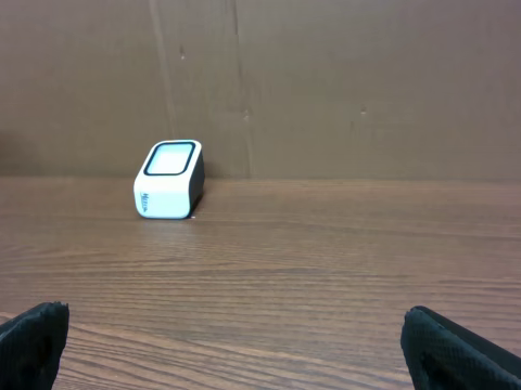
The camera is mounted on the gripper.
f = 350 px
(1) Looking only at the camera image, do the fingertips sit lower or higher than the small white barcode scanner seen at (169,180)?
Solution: In the camera image, the fingertips appear lower than the small white barcode scanner seen at (169,180).
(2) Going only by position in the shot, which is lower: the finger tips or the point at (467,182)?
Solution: The finger tips are lower in the shot.
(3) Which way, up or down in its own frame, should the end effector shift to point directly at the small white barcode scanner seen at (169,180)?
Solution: It's down in the gripper's frame.
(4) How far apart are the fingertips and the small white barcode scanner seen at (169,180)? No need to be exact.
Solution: 44 cm from the fingertips.
